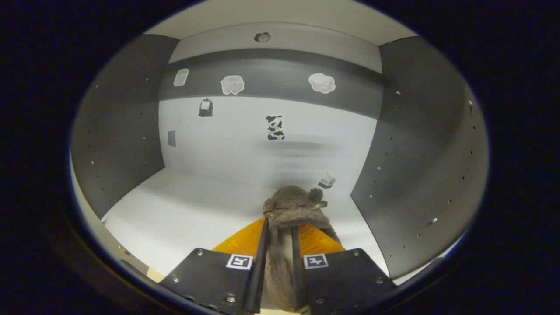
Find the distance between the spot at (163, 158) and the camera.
0.286 m
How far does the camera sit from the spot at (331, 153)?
0.262 m
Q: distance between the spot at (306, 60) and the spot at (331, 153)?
0.206 m
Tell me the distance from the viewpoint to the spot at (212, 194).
0.251 m
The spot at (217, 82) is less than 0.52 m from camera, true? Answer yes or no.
yes
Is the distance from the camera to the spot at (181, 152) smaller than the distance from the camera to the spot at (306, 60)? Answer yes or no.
no
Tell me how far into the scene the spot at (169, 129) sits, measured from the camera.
0.252 m
